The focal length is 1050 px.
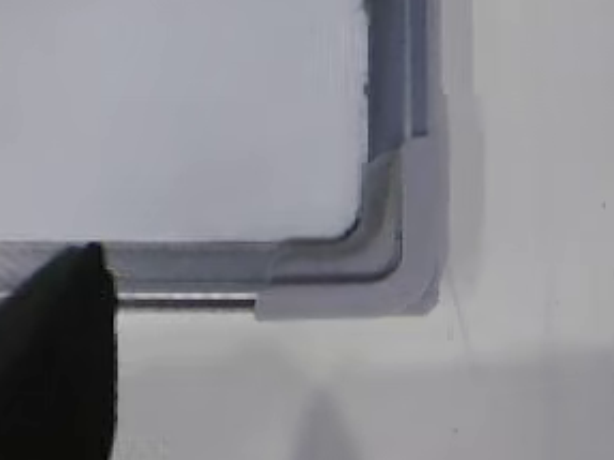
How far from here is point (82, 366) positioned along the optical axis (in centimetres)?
11.2

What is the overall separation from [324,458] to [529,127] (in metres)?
0.105

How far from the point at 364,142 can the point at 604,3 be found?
7.8cm

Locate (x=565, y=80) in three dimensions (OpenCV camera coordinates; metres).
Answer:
(0.071, -0.041, 0.284)

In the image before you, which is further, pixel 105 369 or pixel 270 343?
pixel 270 343

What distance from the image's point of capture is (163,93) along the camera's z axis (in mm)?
288

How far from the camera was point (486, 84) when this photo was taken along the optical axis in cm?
28.6

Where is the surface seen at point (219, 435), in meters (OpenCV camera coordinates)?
(-0.023, 0.054, 0.295)

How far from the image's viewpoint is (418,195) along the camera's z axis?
27.3 cm

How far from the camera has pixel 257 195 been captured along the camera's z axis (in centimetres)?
28.4

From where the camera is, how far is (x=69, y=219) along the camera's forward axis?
0.290 metres

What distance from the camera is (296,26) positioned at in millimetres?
283

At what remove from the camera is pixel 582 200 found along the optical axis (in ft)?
0.935

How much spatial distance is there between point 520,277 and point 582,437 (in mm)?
45

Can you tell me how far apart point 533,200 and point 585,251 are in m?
0.020

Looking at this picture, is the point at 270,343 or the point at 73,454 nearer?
the point at 73,454

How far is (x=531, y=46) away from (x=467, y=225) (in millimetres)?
53

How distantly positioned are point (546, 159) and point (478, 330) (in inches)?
1.98

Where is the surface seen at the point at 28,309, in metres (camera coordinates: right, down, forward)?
(-0.026, 0.007, 0.103)

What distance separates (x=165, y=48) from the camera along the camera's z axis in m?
0.288
